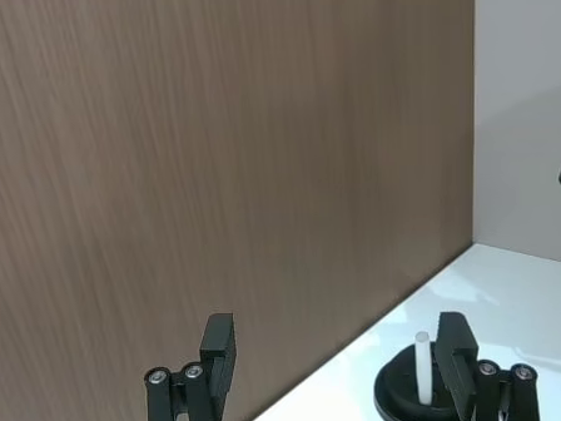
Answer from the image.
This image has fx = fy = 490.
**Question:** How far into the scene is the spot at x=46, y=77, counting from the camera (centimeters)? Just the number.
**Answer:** 30.2

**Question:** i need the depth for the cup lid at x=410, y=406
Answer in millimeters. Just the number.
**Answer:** 332

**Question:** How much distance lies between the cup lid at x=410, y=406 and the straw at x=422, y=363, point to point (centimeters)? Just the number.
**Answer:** 3.1

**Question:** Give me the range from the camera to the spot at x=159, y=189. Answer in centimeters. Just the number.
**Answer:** 36.5

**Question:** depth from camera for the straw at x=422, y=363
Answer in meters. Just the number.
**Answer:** 0.333

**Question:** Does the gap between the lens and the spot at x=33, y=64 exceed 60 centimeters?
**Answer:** nope

